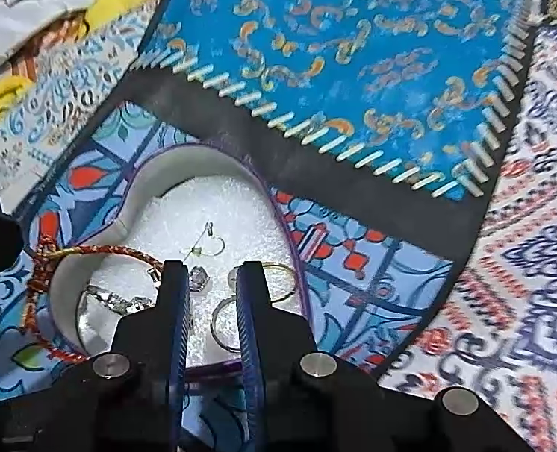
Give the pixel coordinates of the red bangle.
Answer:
(100, 253)

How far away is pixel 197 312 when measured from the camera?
0.167m

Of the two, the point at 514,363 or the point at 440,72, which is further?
the point at 440,72

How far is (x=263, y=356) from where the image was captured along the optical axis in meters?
0.086

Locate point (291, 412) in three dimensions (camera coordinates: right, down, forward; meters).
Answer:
(0.003, 0.032, 0.076)

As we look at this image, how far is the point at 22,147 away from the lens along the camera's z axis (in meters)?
0.287

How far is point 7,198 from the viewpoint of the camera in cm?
25.9

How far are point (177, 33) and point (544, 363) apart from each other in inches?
9.72

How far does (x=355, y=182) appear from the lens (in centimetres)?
21.4

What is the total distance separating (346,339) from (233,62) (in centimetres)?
15.5

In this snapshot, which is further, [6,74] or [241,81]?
[6,74]

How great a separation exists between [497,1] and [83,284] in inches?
12.06

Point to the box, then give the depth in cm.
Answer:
(160,178), 19.5 cm

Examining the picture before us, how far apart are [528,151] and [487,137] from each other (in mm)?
24

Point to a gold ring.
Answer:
(284, 267)

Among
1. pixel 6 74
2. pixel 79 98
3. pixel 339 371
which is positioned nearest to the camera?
pixel 339 371

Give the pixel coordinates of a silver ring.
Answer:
[223, 321]

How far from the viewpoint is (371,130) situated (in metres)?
0.224

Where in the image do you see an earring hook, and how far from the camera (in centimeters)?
(208,238), 18.2 centimeters

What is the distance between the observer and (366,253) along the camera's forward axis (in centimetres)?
19.5

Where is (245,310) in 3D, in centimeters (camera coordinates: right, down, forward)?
(-0.7, 1.9, 10.2)

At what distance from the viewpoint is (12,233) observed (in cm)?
11.1
